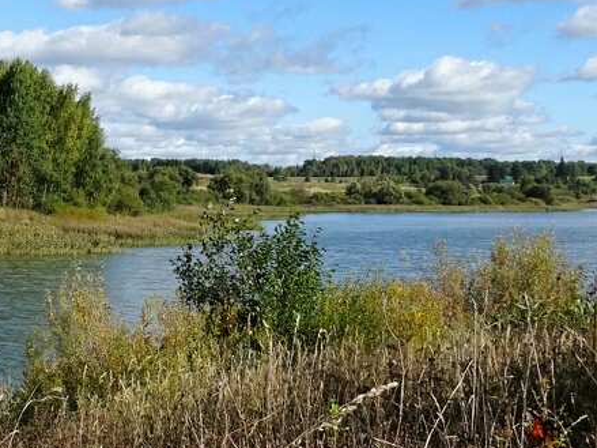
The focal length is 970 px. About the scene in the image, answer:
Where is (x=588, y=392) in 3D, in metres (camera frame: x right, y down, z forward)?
(2.00, 1.18, 7.52)

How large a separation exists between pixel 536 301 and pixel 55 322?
5.67m

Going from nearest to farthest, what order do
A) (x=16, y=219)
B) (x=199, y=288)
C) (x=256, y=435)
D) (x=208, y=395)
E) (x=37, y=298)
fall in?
1. (x=256, y=435)
2. (x=208, y=395)
3. (x=199, y=288)
4. (x=37, y=298)
5. (x=16, y=219)

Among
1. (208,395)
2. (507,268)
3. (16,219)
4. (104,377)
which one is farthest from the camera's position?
(16,219)

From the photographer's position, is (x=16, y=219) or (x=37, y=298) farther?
(x=16, y=219)

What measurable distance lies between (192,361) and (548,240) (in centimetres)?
1024

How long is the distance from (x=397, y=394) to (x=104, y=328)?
5.73m

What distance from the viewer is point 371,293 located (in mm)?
13969

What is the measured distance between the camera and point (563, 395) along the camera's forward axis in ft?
23.9

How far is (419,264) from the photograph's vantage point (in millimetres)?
22563

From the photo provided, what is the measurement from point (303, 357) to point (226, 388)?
12.6 feet

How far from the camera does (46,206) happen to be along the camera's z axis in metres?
57.8

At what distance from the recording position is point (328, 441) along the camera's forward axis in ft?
15.0

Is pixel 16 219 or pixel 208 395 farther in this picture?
pixel 16 219

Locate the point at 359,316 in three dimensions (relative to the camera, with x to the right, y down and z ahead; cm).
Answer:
(74, 120, 1323)

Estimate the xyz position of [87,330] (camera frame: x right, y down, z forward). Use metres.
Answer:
(-2.61, 1.32, 11.89)

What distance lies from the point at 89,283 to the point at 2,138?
45.5 metres

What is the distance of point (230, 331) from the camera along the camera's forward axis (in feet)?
42.7

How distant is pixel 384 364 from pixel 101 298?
5.14 metres

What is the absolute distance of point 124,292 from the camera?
26.5 metres

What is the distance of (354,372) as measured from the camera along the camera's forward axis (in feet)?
26.4

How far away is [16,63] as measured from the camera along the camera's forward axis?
56.4 metres

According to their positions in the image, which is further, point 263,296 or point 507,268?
point 507,268
